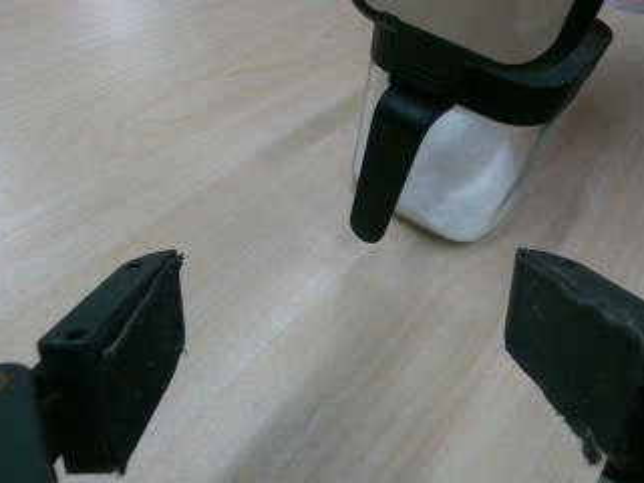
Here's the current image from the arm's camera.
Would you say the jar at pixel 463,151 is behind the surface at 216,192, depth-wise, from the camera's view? No
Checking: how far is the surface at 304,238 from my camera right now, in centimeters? 19.7 cm
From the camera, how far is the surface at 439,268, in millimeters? 193 mm
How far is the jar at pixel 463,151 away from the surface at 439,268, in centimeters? 5.3 cm
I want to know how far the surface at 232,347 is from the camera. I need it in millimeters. 161 mm
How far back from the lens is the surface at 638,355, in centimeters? 6.3 cm
